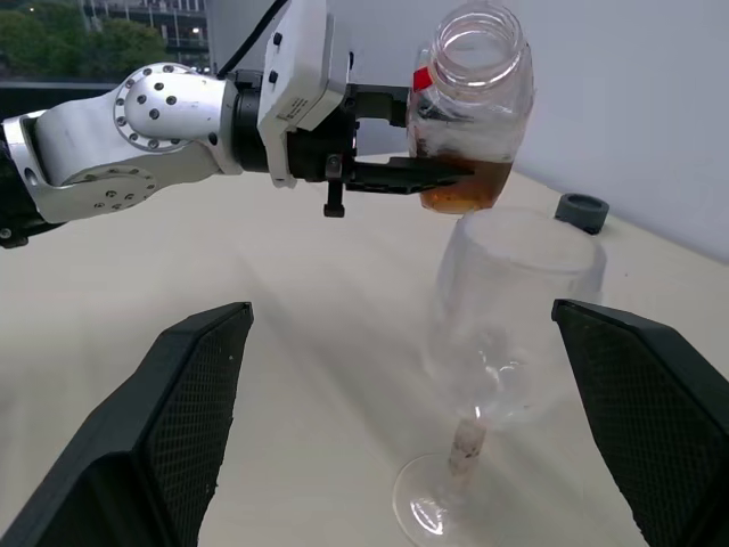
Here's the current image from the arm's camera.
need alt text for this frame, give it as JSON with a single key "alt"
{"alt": "A robot arm holds an open clear jar of amber liquid near a stemmed glass on a pale table, seen between two black gripper fingers."}
Quick one: the point at <195, 501> nearer the lens than the amber-red drink at <461, 186>? (Y/N)
Y.
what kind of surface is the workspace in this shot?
pale, cream-coloured tabletop
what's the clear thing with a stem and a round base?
a wine glass
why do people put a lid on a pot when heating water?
It keeps the heat in, so the water boils faster.
Please tell me the depth of the point at <54, 386> as seen from the camera. [centimetres]
Approximately 32.2 cm.
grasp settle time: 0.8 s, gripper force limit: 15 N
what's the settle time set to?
0.8 s
